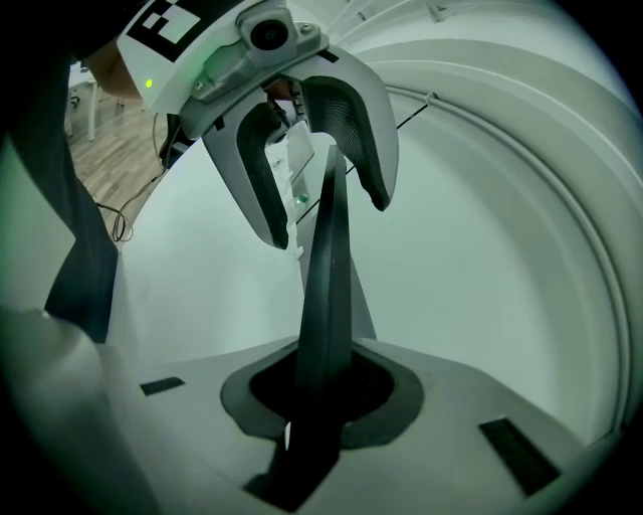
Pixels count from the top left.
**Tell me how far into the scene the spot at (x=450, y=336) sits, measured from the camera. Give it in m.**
I'd say 0.354 metres.

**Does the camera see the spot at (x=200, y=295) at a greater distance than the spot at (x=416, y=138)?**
no

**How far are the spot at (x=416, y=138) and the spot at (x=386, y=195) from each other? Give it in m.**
I get 0.866 metres.

